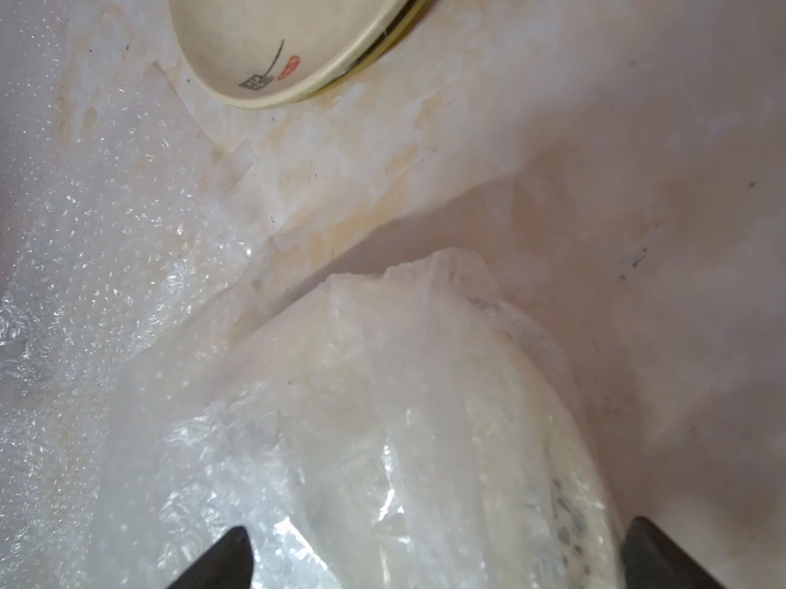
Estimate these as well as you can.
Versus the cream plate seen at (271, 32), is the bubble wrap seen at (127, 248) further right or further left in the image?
left
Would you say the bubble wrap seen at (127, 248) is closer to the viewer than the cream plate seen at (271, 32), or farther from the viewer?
farther
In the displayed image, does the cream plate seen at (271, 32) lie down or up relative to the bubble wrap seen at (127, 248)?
up
